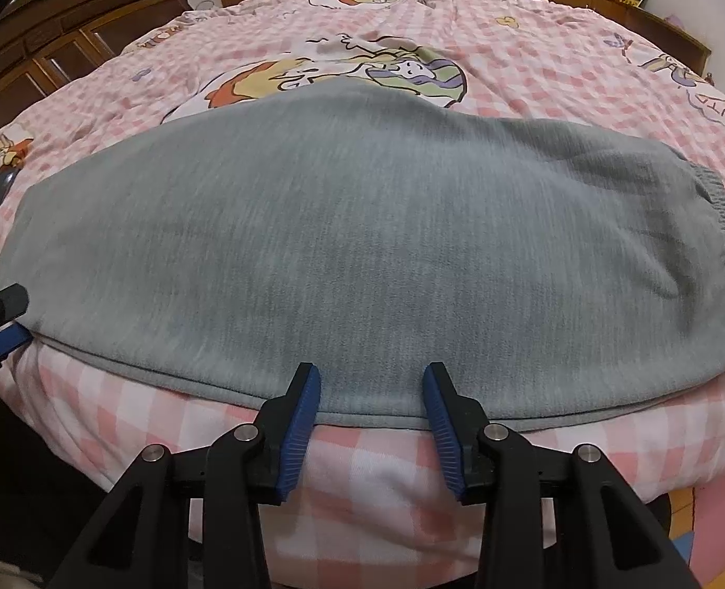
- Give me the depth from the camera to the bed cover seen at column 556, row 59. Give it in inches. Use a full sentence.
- Looking through the camera, the bed cover seen at column 556, row 59 is about 10.8 inches away.
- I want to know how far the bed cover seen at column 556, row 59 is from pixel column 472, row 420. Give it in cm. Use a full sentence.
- Between the bed cover seen at column 556, row 59 and pixel column 472, row 420, the distance is 44.7 centimetres.
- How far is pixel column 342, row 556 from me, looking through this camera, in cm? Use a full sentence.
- Seen from the camera, pixel column 342, row 556 lies at a depth of 8.7 centimetres.
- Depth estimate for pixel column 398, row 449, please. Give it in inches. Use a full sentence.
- Along the camera's viewing axis, pixel column 398, row 449 is 3.8 inches out.
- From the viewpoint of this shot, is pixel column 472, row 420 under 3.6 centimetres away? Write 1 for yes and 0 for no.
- 0
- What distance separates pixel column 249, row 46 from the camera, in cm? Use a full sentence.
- Pixel column 249, row 46 appears at a camera distance of 36.6 centimetres.
